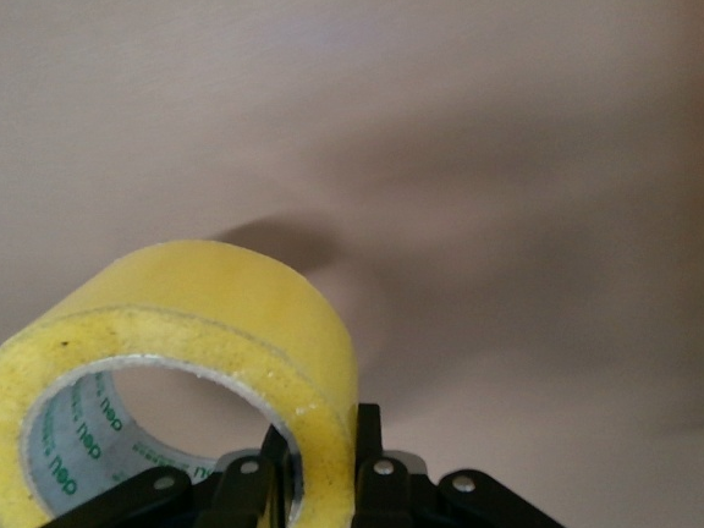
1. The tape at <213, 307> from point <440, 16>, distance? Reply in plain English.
The direct distance between the tape at <213, 307> and point <440, 16> works out to 15.4 centimeters.
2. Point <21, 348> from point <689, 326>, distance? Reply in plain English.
The direct distance between point <21, 348> and point <689, 326> works out to 27.6 centimeters.
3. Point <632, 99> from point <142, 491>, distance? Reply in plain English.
The direct distance between point <632, 99> and point <142, 491> works out to 22.8 centimeters.
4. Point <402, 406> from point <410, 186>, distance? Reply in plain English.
The direct distance between point <402, 406> and point <410, 186> works out to 11.8 centimeters.
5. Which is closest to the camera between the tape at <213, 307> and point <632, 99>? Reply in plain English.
Of the tape at <213, 307> and point <632, 99>, the camera is closer to the tape at <213, 307>.
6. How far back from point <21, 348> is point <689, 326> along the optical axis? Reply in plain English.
Subtracting the depth of point <21, 348> from that of point <689, 326> gives 12.2 centimeters.
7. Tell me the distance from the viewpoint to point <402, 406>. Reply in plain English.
The distance between the lens and point <402, 406> is 25.3 centimeters.
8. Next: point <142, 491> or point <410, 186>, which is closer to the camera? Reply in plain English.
Point <142, 491> and point <410, 186> differ in depth, and the closer of them is point <142, 491>.
